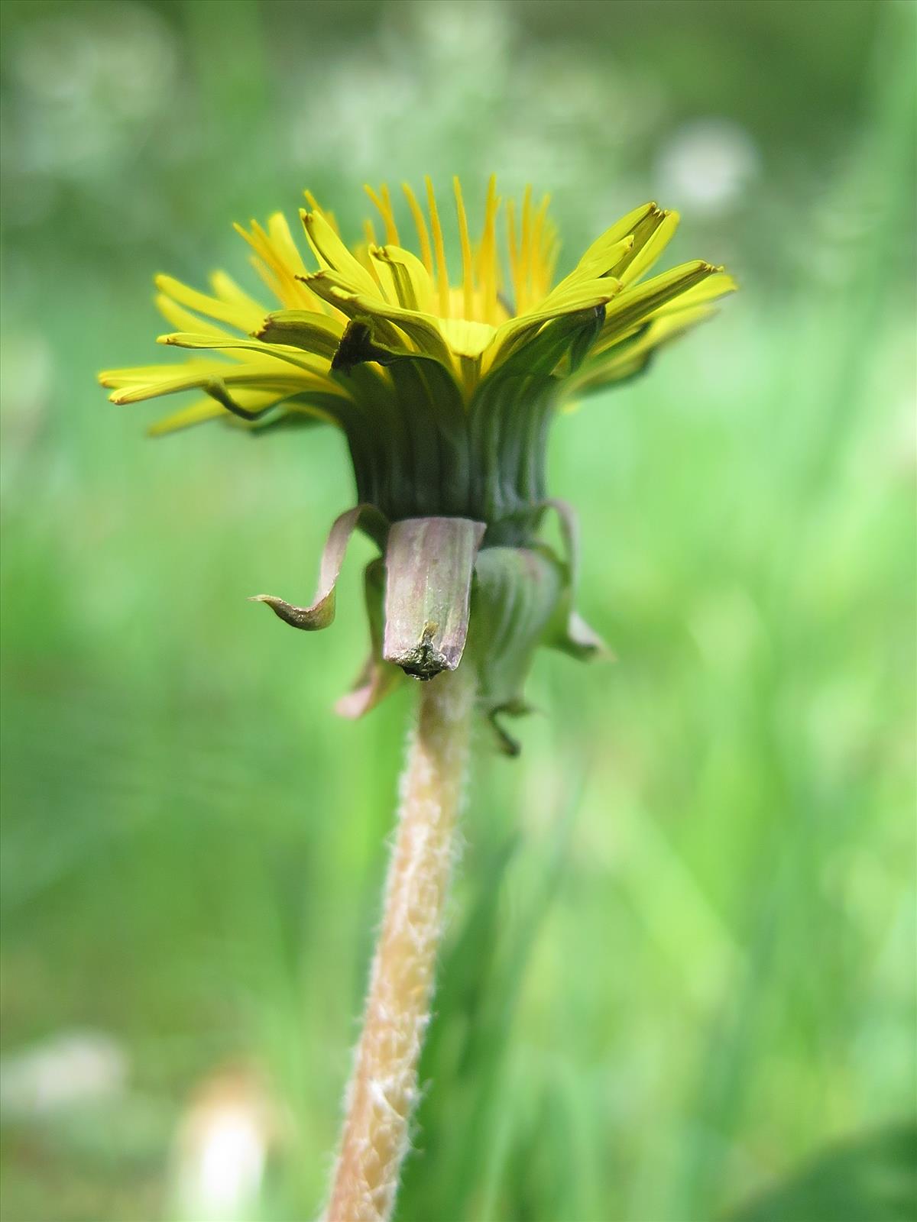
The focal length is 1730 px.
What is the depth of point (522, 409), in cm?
10.4
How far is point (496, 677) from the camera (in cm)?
10.7
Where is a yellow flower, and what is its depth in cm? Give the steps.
Location: (433, 394)
Opposite edges: (101, 374), (707, 315)
Apparent size = √((707 − 101)² + (374 − 315)²) = 609 px
Physical size ≈ 3.6 cm
Distance = focal length × physical size / apparent size = 1730 × 3.6 / 609 = 10.2 cm
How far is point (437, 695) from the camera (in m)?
0.104
